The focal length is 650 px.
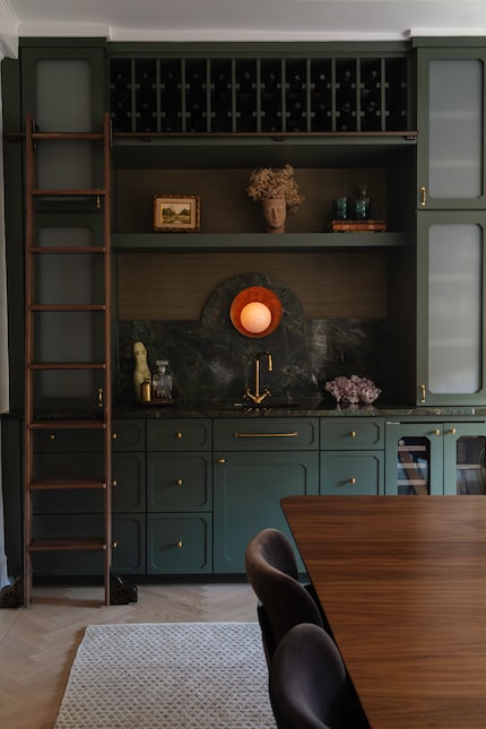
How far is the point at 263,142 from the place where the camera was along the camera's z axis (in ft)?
12.0

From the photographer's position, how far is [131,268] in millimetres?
4176

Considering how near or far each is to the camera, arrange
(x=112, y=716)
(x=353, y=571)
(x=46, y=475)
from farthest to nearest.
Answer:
(x=46, y=475)
(x=112, y=716)
(x=353, y=571)

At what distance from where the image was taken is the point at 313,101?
391cm

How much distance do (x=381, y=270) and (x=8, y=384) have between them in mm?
2401

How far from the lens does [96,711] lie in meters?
2.43

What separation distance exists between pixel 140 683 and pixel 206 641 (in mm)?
431

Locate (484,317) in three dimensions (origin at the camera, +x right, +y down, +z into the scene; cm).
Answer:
(137, -27, 372)

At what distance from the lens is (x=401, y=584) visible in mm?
1437

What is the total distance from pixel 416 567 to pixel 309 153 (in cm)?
286

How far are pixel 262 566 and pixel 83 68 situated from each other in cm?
314

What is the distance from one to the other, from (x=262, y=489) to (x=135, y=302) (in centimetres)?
147

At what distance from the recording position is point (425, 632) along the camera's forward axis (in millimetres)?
1193

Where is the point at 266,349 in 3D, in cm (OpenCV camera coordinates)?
(15, -9, 420)

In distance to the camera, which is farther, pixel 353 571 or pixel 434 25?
pixel 434 25

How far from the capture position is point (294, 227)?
4188 millimetres

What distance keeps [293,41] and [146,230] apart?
4.61 ft

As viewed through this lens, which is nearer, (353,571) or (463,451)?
(353,571)

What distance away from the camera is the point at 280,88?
147 inches

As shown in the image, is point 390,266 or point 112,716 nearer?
point 112,716

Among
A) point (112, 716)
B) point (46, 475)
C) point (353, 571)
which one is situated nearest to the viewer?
point (353, 571)

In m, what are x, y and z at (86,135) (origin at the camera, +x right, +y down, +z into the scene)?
(-0.83, -1.22, 3.47)

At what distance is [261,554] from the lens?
1.66m
